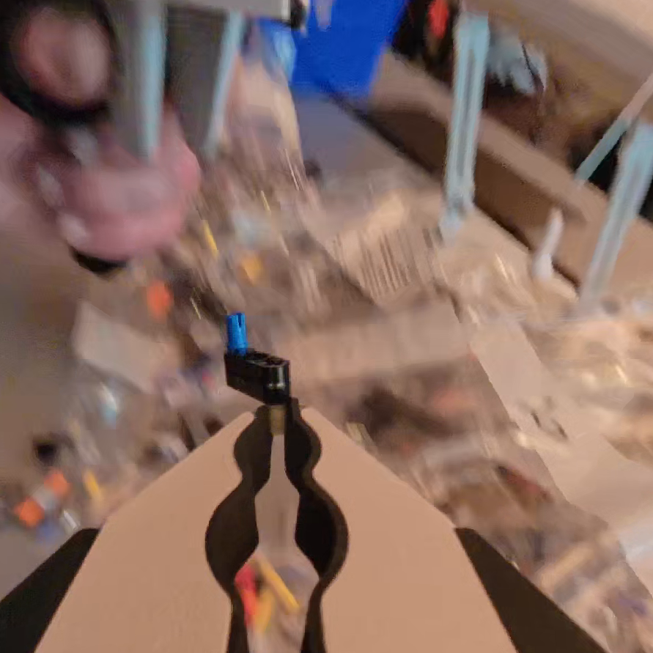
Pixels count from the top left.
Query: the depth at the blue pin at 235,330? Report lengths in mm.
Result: 158 millimeters
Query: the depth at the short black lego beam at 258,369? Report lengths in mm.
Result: 142 millimeters
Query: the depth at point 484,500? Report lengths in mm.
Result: 267 millimeters
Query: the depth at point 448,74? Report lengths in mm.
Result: 2574 millimeters
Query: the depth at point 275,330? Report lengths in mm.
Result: 348 millimeters
